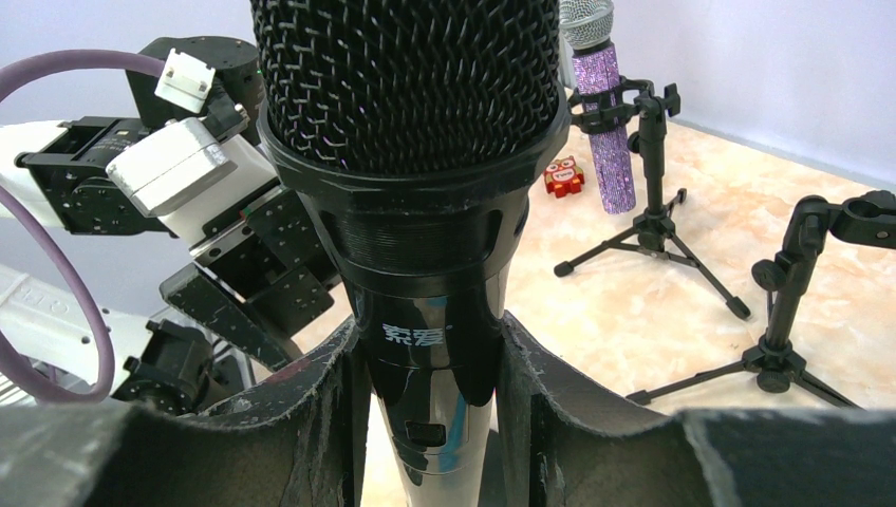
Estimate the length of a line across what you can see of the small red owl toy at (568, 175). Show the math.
Actual span ≈ 5.3 cm
Opposite edges: (545, 181), (582, 173)
Span in the image = √((582 − 545)² + (181 − 173)²) = 38 px
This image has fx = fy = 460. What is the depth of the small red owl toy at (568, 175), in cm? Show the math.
Distance from the camera = focal length × actual span ÷ span in the image = 460 × 5.3 ÷ 38 = 64.2 cm
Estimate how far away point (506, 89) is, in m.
0.07
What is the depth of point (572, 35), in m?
0.43
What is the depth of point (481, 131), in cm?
7.0
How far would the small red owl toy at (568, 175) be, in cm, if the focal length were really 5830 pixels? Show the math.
Distance from the camera = focal length × actual span ÷ span in the image = 5830 × 5.3 ÷ 38 = 813.1 cm
